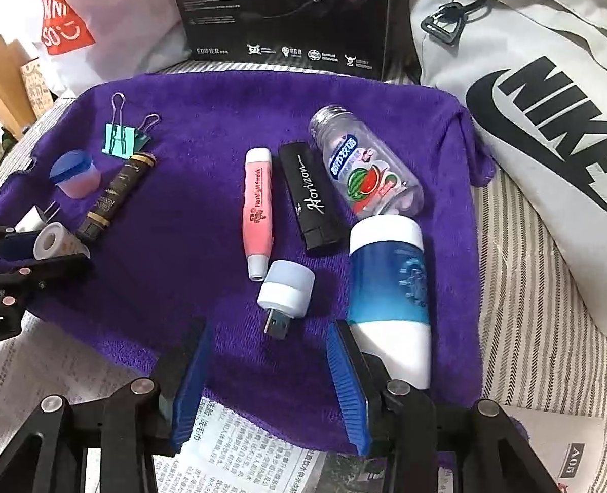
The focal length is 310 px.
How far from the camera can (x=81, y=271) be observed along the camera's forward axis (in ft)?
0.511

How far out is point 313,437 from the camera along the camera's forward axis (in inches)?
4.22

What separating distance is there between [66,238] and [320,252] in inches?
6.02

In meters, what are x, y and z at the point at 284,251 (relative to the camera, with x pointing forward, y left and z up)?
(0.168, 0.010, -0.003)

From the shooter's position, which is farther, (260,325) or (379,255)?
(260,325)

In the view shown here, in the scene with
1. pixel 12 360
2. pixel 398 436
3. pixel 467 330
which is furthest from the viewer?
pixel 12 360

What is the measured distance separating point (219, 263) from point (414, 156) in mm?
142

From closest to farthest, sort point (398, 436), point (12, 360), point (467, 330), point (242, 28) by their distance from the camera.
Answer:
1. point (398, 436)
2. point (467, 330)
3. point (12, 360)
4. point (242, 28)

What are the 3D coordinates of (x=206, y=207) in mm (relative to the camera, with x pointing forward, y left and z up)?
(185, 60, 24)

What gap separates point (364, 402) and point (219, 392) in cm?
7.7

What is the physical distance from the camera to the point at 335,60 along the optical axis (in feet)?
0.830

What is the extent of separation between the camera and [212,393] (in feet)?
0.404

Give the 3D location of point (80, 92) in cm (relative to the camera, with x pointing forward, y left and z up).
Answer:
(28.4, 27.7, 19.9)

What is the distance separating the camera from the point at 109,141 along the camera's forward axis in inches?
8.45

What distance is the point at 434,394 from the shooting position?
104mm

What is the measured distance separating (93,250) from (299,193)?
5.53 inches

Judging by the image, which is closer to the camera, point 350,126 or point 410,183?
point 410,183

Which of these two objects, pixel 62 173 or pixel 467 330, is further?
pixel 62 173

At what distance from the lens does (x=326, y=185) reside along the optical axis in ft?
0.587

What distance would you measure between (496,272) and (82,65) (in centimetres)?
42.2

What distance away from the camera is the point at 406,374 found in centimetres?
10.4

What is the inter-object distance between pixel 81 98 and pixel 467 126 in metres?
0.336

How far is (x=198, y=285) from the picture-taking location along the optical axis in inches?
6.30
